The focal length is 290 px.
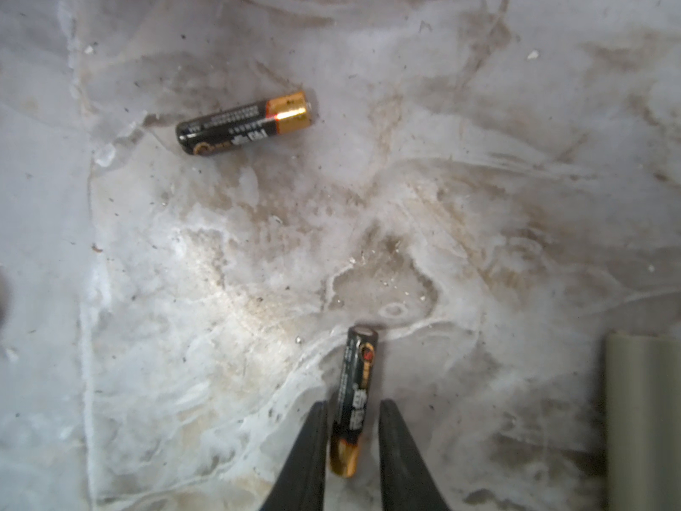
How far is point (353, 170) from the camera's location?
3.88 inches

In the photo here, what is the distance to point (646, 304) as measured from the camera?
3.55 inches

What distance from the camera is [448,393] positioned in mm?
97

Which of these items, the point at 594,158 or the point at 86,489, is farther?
the point at 86,489

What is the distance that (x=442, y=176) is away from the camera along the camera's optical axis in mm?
95

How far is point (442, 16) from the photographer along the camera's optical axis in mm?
94

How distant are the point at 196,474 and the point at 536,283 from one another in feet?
0.44

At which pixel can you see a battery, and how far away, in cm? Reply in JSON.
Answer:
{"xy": [356, 371], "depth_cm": 9.0}

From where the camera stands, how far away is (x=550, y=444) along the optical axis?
9.4cm

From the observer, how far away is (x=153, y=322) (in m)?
0.11

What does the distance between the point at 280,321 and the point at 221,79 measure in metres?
0.08

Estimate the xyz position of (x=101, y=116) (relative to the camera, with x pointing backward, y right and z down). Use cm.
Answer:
(-10.7, -8.6, -4.7)

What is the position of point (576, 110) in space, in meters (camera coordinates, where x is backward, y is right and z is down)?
(-0.091, 0.078, -0.045)

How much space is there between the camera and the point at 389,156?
97 millimetres

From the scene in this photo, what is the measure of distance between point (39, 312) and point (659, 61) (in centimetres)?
22.9

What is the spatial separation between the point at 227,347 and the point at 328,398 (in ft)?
0.13
